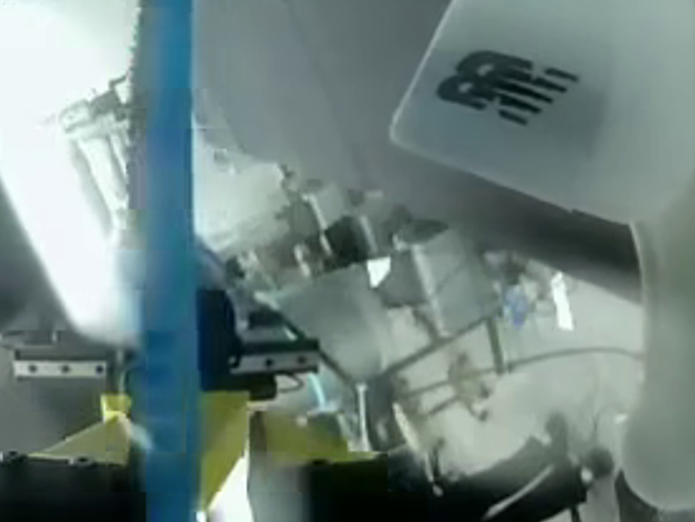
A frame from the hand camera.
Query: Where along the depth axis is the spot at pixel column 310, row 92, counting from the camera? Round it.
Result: approximately 0.71 m
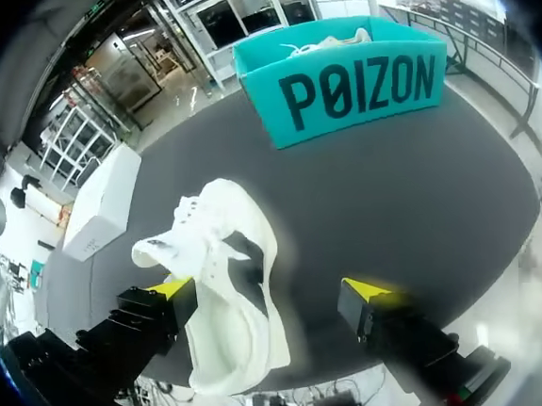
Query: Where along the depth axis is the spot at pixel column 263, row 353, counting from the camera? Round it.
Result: approximately 0.15 m
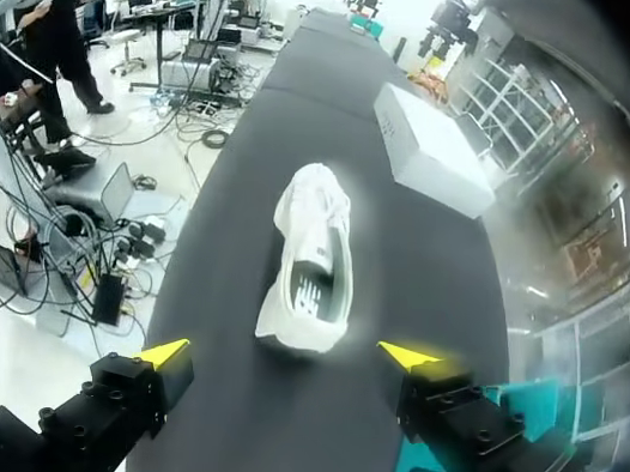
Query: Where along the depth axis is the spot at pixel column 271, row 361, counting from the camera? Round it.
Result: approximately 0.27 m
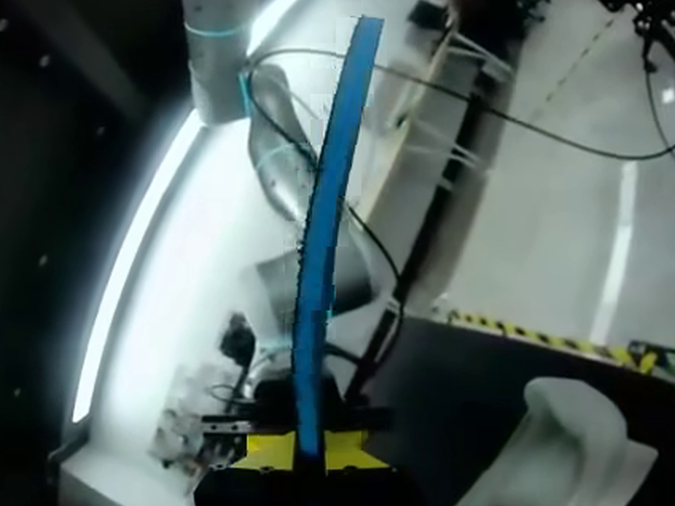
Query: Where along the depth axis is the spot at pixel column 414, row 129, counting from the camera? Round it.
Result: approximately 2.93 m
